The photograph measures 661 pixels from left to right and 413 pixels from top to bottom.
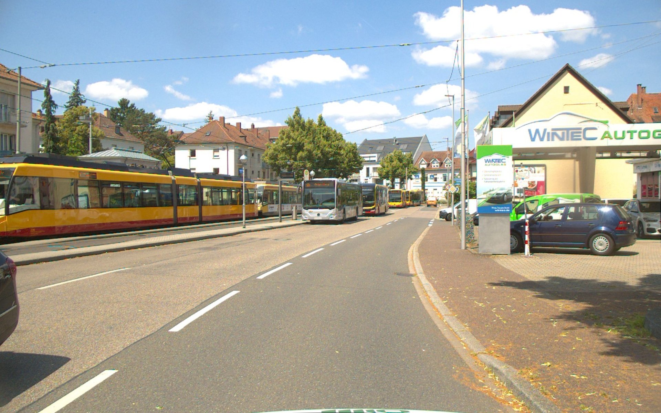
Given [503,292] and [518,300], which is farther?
[503,292]

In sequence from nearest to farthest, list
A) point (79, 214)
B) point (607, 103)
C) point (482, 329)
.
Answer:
point (482, 329) < point (79, 214) < point (607, 103)

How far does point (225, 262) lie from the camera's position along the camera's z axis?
14.2 m

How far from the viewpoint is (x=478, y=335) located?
22.5 ft

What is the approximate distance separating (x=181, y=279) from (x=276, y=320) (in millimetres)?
4256

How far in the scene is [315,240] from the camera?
2229 centimetres

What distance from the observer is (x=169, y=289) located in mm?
9630

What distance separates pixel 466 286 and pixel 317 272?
11.5 ft

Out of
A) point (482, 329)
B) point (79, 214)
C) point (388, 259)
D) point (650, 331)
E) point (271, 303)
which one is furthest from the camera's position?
point (79, 214)

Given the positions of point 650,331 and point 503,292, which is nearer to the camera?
point 650,331

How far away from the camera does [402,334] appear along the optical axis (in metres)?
6.66

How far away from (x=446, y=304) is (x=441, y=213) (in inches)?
1523

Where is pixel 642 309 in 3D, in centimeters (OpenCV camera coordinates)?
(431, 142, 781)

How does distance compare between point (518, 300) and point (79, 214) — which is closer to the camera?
point (518, 300)

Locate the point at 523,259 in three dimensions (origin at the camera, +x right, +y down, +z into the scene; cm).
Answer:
(504, 143, 1490)

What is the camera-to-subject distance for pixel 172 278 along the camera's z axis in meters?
11.0

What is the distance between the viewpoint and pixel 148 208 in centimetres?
2991

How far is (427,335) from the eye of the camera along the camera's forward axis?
6.76m

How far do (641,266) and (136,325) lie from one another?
11090mm

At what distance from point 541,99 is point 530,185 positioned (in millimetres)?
7427

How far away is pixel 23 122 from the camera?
43.5 metres

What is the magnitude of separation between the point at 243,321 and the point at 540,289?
17.7 ft

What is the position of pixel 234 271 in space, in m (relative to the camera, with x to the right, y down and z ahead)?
(-2.24, 1.45, 12.34)
